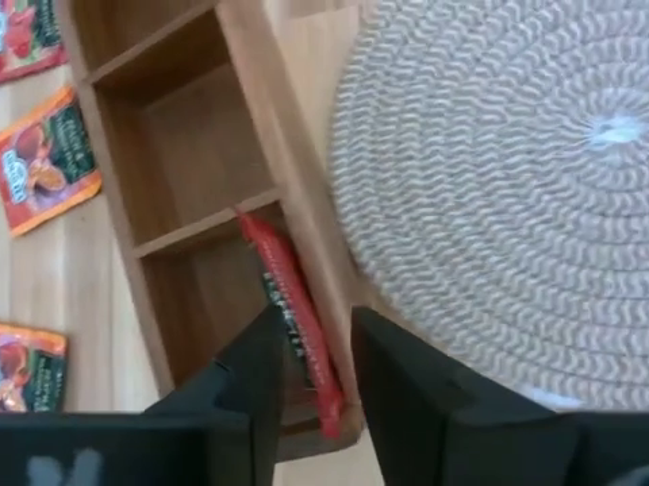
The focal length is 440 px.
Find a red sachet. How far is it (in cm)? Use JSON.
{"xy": [272, 245], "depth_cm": 15.1}
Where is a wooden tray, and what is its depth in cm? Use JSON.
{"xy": [203, 149], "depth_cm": 21.3}
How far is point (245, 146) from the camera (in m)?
0.205
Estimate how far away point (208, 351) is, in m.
0.196
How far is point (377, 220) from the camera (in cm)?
18.1
